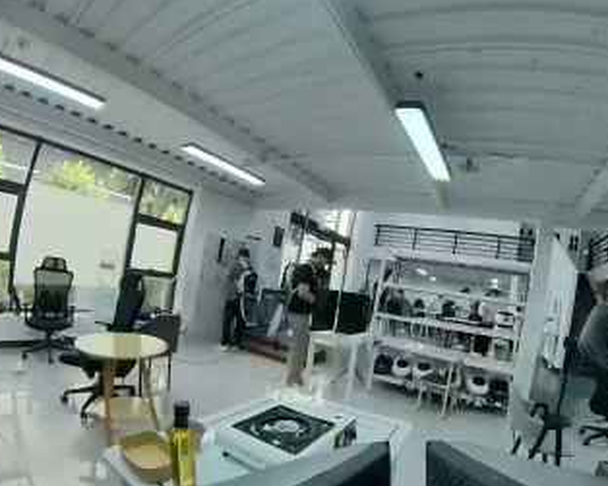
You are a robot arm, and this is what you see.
(1) Distance of the stove at (285,432) relative to pixel (266,90)? It may not be in the frame, in which case answer 'N/A'.
Solution: 2.94 m
